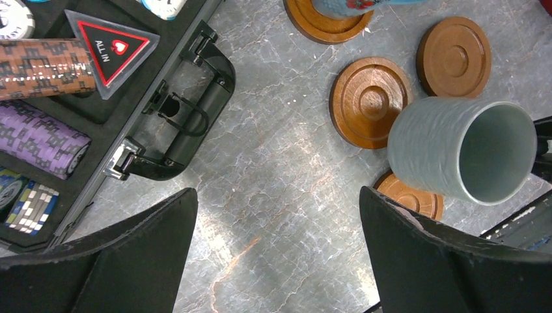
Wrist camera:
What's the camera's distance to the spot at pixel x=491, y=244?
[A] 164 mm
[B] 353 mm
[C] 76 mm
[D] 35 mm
C

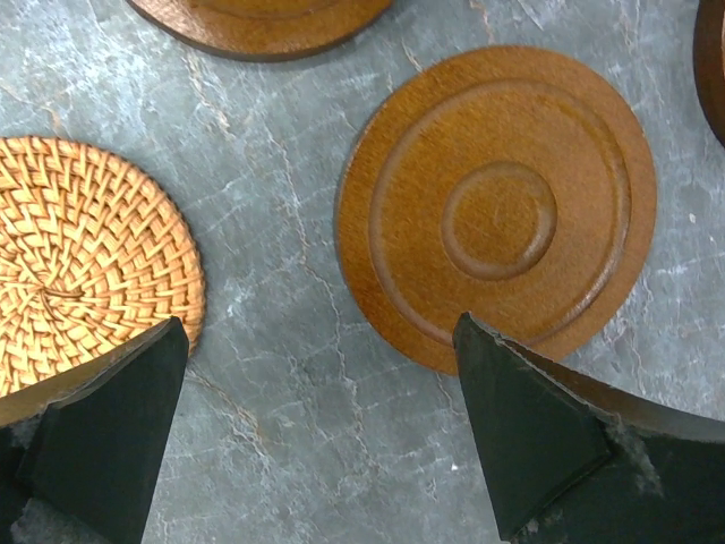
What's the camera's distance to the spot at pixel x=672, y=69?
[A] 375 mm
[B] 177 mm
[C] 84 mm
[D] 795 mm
B

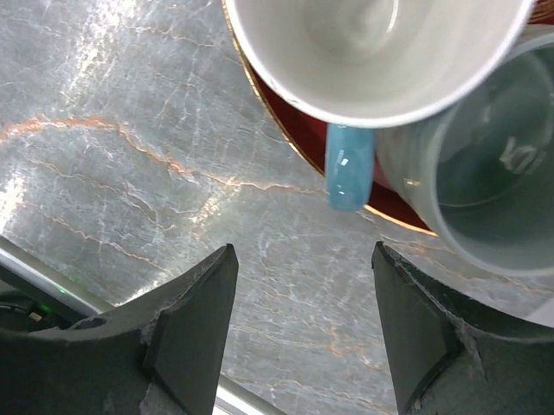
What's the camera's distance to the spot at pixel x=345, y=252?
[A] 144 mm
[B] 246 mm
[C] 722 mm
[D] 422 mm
B

